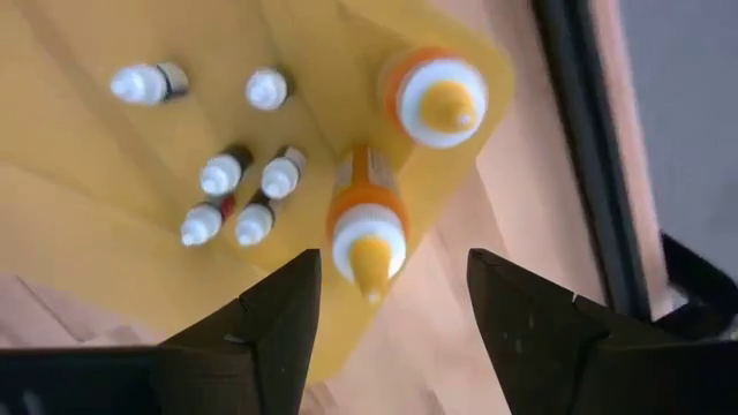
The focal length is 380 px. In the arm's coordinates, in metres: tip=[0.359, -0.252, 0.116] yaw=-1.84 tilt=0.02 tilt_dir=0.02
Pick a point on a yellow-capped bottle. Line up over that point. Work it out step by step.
Yellow-capped bottle: pixel (367, 232)
Going straight down, the gripper lands at: (396, 229)
Offset right in the picture ≈ -0.010 m
Offset up in the picture ≈ -0.001 m
Picture right, in the arm's axes = (cos(yaw), sin(yaw)) = (cos(-1.84), sin(-1.84)) = (-0.266, -0.964)
Picture up, in the arm's axes = (-sin(yaw), cos(yaw)) = (0.964, -0.266)
Move = offset right * picture right + offset up * picture up = -0.010 * (-0.266, -0.964) + (-0.001) * (0.964, -0.266) = (0.002, 0.010) m
Target = tip + move = (0.359, -0.252) + (0.002, 0.010) = (0.361, -0.242) m
Length of the move = sqrt(0.002^2 + 0.010^2) = 0.010 m
Lined up to begin with (within 0.02 m)? 0.010 < 0.02, so yes
